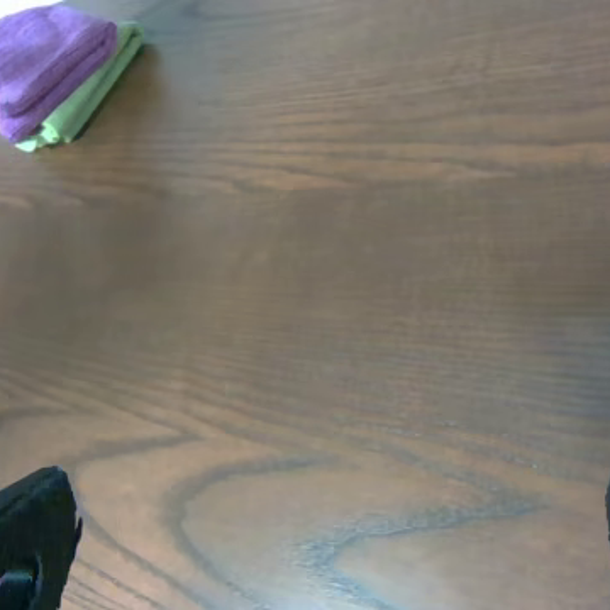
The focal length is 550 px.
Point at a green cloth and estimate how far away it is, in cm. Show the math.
Position in the image: (60, 127)
Opposite edges: (40, 146), (140, 30)
Span in the image = √((140 − 40)² + (146 − 30)²) = 153 px
Real span ≈ 16.0 cm
Depth = focal length × real span ÷ span in the image = 550 × 16.0 ÷ 153 = 57.5 cm
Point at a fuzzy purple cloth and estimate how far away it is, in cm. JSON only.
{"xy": [31, 56], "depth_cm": 52.1}
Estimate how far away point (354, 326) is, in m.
0.318
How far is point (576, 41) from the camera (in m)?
0.342
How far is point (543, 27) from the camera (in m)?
0.359
